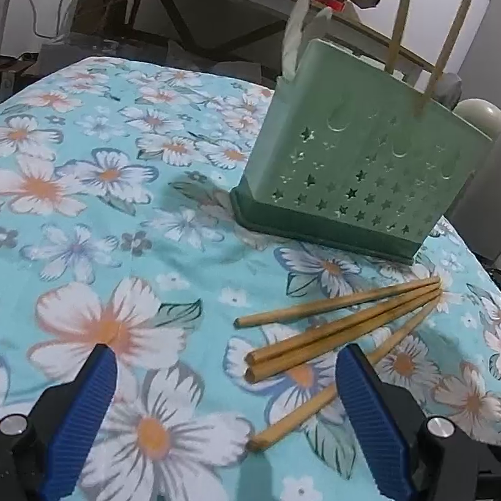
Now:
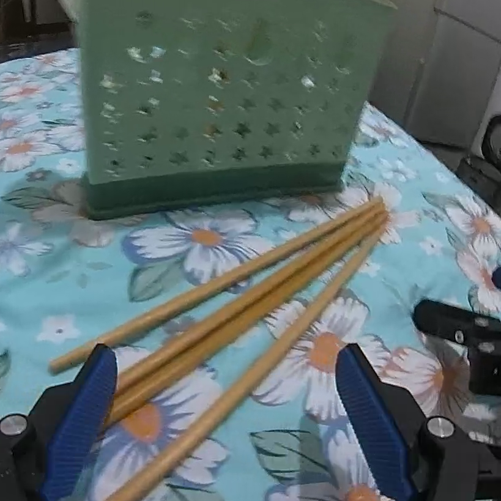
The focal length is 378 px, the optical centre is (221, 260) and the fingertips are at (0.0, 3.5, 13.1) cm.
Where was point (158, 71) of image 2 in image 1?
[338, 139]
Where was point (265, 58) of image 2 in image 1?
[403, 153]
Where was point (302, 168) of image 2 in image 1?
[393, 239]
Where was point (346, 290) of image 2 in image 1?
[415, 331]
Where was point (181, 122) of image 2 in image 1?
[335, 180]
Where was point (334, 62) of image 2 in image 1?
[441, 169]
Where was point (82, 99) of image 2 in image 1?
[261, 135]
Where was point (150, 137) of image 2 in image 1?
[310, 183]
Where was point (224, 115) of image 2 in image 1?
[362, 185]
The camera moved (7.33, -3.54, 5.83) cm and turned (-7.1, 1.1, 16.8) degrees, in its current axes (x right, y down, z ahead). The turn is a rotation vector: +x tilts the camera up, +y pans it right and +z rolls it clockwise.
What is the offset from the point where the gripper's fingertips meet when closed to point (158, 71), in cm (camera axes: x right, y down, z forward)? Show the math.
Match in image 1: (338, 139)
Lens distortion: too large to triangulate
Estimated depth ≈ 16.6 cm
Right of the camera ≈ -3.1 cm
Down from the camera ≈ -9.2 cm
From the fingertips = (right, down, depth) − fingertips = (-3.1, -9.2, 16.6) − (0.0, 3.5, 13.1) = (-3.1, -12.7, 3.5) cm
Is that point where the fingertips would close? no
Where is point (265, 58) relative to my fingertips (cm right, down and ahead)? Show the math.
Match in image 1: (403, 153)
Lens distortion: too large to triangulate
Estimated depth ≈ 18.0 cm
Right of the camera ≈ 2.3 cm
Down from the camera ≈ -10.7 cm
From the fingertips = (right, down, depth) − fingertips = (2.3, -10.7, 18.0) − (0.0, 3.5, 13.1) = (2.3, -14.2, 4.9) cm
Is that point where the fingertips would close? no
